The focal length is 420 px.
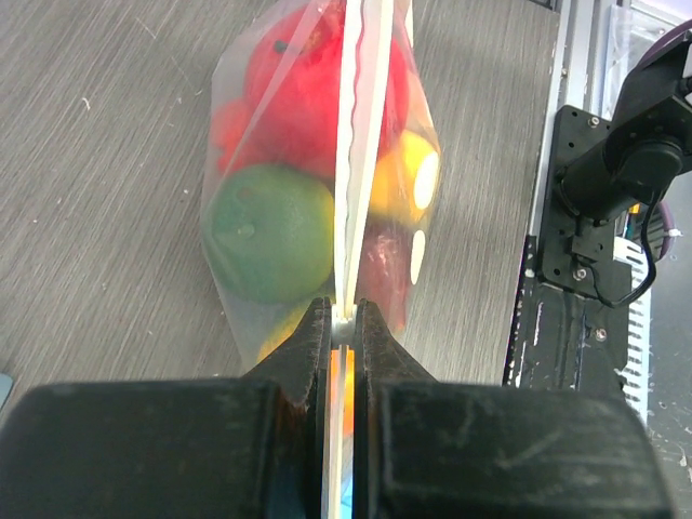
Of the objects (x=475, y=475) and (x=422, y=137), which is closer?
(x=475, y=475)

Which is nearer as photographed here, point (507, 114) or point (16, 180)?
point (16, 180)

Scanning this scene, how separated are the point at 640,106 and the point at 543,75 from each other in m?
0.193

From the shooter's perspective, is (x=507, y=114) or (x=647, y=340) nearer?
(x=647, y=340)

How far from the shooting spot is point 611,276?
385mm

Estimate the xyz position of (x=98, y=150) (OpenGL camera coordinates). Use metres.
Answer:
(-0.196, 0.088, -0.335)

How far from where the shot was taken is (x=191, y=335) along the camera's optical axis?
0.306 m

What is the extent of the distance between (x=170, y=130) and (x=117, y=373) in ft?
0.646

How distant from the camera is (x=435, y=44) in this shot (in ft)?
1.443

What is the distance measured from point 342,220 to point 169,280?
22.5cm

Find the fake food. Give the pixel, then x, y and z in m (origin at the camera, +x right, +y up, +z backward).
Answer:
(270, 227), at (-0.037, 0.017, -0.211)

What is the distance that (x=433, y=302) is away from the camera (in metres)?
0.351

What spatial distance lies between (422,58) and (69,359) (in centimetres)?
40.8

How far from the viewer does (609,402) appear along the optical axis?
3.4 centimetres

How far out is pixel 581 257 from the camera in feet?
1.241

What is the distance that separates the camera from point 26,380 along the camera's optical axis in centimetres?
27.7

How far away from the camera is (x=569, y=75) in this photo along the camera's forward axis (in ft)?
1.531

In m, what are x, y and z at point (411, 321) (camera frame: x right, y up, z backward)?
(0.053, -0.048, -0.343)
